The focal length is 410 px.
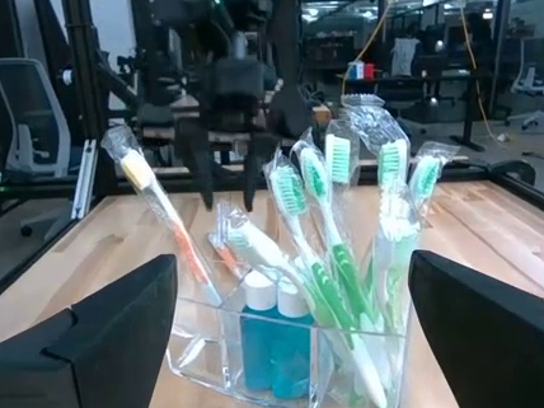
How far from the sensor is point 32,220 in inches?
116.92

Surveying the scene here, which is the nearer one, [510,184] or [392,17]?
[510,184]

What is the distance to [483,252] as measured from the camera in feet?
1.686

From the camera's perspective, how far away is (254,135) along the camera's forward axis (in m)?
0.415

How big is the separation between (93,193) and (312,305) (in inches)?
24.52

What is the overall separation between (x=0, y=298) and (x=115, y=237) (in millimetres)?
175

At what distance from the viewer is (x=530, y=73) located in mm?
4695

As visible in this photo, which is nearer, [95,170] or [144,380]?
[144,380]

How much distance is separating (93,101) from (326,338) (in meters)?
0.627

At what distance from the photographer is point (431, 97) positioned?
4744 mm

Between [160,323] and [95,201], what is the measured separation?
0.720 m

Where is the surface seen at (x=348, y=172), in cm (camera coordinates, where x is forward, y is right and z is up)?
(26.4, 4.9, 2.0)

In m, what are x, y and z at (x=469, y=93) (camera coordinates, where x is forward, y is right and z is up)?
(4.596, 2.190, 1.227)

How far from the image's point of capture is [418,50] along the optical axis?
165.10 inches

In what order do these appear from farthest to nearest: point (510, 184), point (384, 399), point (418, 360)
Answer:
point (510, 184) > point (418, 360) > point (384, 399)

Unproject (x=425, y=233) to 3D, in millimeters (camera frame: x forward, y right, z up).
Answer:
(571, 210, -40)

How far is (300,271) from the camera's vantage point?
24.1cm

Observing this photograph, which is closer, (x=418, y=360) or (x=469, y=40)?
(x=418, y=360)

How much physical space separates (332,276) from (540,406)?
0.189 m

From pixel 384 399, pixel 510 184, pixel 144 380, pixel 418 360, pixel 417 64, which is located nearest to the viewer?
pixel 144 380

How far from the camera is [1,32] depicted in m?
3.356

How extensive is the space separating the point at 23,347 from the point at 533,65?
5.703 metres

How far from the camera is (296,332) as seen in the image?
0.268m
